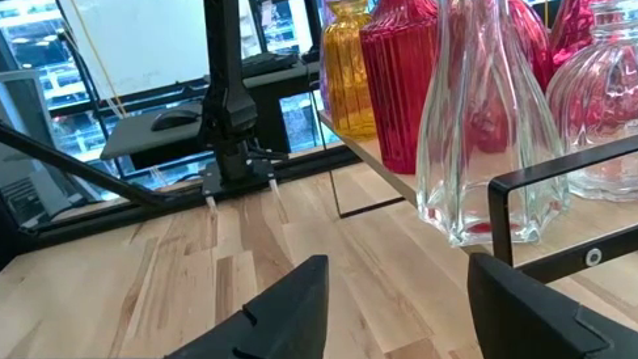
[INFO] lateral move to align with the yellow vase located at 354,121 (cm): 1.6 left
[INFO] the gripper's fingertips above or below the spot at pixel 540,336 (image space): above
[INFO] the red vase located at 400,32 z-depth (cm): 23.4
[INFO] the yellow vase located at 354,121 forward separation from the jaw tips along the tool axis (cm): 27.0
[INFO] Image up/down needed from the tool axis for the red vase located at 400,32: up
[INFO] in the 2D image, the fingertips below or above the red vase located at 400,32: below
